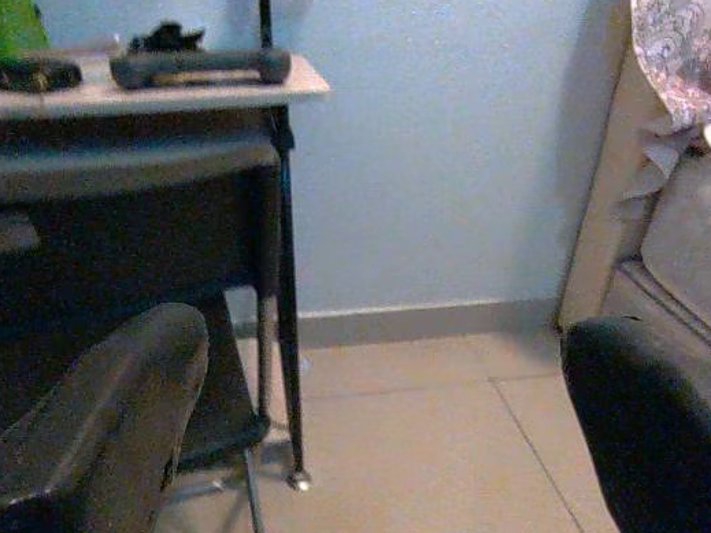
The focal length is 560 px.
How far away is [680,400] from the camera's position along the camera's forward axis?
71mm

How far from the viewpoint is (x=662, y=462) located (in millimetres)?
72

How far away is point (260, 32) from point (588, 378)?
95.1 centimetres

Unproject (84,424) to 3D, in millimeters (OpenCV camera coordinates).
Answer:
(-31, 18, 62)

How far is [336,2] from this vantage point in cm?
96.2

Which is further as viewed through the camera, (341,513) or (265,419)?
(341,513)

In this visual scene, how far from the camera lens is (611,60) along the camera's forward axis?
1.098m

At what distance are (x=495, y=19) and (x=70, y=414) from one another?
1105mm

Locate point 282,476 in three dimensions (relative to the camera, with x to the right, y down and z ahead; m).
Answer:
(-0.131, 0.379, 0.990)

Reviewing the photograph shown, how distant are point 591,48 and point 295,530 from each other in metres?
1.026

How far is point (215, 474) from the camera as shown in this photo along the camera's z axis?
3.249 ft

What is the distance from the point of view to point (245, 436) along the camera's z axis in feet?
1.911

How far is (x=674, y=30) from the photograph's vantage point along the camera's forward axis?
0.951m

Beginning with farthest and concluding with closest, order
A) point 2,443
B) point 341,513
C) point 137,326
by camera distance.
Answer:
1. point 341,513
2. point 137,326
3. point 2,443

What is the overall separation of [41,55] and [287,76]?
34.8 centimetres

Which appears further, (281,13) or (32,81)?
(281,13)

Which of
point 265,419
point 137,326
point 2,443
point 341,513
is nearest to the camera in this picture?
point 2,443

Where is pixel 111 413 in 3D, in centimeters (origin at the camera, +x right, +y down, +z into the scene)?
(-2.9, 1.7, 6.4)

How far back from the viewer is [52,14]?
867 mm

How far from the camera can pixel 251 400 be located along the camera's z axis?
613 mm

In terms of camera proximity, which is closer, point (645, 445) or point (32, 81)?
point (645, 445)

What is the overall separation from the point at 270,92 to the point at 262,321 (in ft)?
0.907

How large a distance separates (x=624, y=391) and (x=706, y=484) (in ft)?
0.059
